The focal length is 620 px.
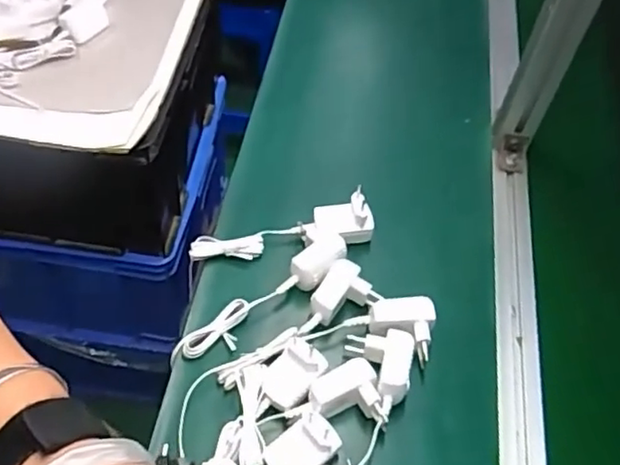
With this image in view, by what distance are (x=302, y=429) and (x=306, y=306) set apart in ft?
0.471

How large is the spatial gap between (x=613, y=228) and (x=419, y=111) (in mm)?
353

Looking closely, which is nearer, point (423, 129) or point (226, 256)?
point (226, 256)

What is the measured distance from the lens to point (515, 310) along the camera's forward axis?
654 mm

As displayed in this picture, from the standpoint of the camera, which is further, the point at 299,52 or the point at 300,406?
the point at 299,52

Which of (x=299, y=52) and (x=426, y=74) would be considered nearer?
(x=299, y=52)

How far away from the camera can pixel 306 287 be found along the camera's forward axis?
24.55 inches

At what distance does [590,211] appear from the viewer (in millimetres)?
936

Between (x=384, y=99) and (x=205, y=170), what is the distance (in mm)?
321

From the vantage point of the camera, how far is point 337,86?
100.2 centimetres

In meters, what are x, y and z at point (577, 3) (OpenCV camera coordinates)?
(0.267, -0.229, 0.633)

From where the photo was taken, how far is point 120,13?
2.906ft

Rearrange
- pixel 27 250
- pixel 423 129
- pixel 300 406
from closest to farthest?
pixel 300 406 < pixel 27 250 < pixel 423 129

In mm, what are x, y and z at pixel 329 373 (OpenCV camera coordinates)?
(17, 124, 548)

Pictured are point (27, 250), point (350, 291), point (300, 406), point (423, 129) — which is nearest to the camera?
point (300, 406)

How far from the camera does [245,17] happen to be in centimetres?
148.3

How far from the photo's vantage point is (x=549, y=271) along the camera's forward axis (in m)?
0.918

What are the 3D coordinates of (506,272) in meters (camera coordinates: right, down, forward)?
(0.212, 0.043, 0.681)

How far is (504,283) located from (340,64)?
507 mm

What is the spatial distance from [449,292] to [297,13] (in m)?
0.497

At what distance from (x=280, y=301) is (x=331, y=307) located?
0.217 feet

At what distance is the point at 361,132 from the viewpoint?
3.257 feet

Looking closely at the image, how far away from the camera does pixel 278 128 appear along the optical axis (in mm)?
877
